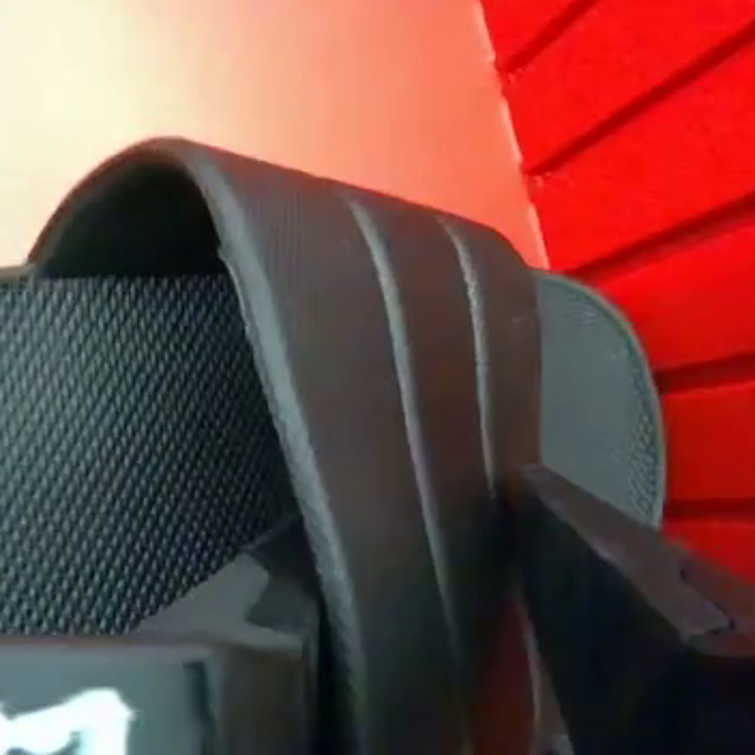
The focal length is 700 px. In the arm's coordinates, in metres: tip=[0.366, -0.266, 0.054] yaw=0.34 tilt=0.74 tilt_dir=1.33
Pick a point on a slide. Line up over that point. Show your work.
Slide: pixel (372, 415)
Spot straight below the gripper: (442, 491)
Gap right in the image ≈ -0.024 m
Gap up in the image ≈ 0.006 m
Image right, in the arm's axes = (cos(yaw), sin(yaw)) = (cos(0.34), sin(0.34)) = (0.943, 0.333)
Image up, in the arm's axes = (-sin(yaw), cos(yaw)) = (-0.333, 0.943)
Move = gap right * image right + gap up * image up = -0.024 * (0.943, 0.333) + 0.006 * (-0.333, 0.943) = (-0.025, -0.002) m
Target = tip + move = (0.366, -0.266) + (-0.025, -0.002) = (0.341, -0.268) m
Length of the move = sqrt((-0.025)^2 + (-0.002)^2) = 0.025 m
Lined up to begin with (within 0.02 m)? 0.025 >= 0.02, so no
